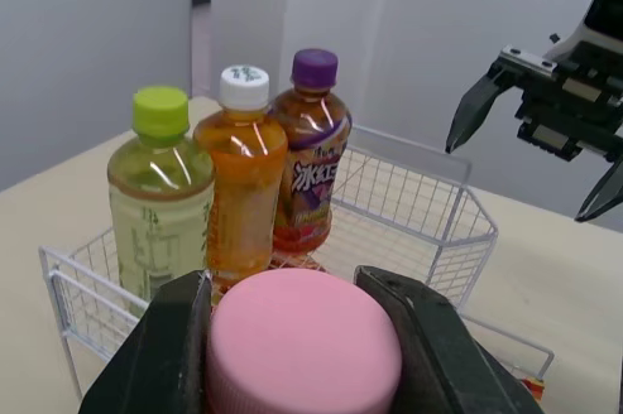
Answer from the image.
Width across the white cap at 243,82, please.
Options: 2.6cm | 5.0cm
2.6cm
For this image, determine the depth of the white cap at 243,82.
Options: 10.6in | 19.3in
10.6in
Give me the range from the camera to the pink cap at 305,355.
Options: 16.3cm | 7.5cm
7.5cm
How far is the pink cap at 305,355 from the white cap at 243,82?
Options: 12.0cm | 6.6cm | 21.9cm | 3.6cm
21.9cm
